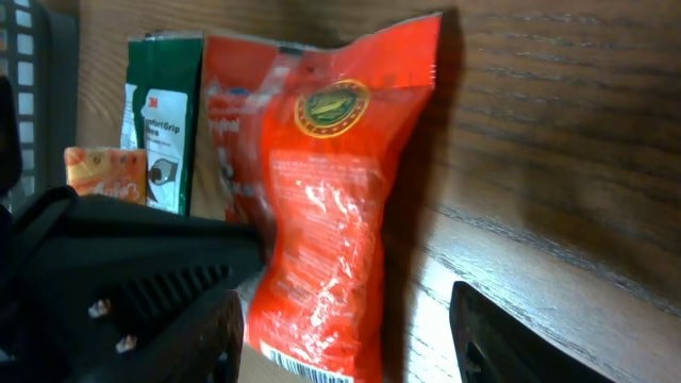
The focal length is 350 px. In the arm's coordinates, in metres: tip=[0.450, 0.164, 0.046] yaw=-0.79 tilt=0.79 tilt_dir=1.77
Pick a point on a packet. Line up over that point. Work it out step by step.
Packet: at (164, 65)
Spot straight below the gripper: (428, 274)
Error right in the image ≈ -0.218 m
Error up in the image ≈ 0.127 m
Image right, in the arm's axes = (cos(yaw), sin(yaw)) = (cos(-0.79), sin(-0.79)) = (0.704, -0.710)
Image up, in the arm's axes = (-sin(yaw), cos(yaw)) = (0.710, 0.704)
Move = error right × image right + error up × image up = -0.218 × (0.704, -0.710) + 0.127 × (0.710, 0.704) = (-0.063, 0.244) m
Target = tip + move = (0.450, 0.164) + (-0.063, 0.244) = (0.387, 0.408) m
Distance to move = √((-0.063)² + 0.244²) = 0.252 m
Lined up before moving (within 0.02 m)? 0.252 ≥ 0.02, so no
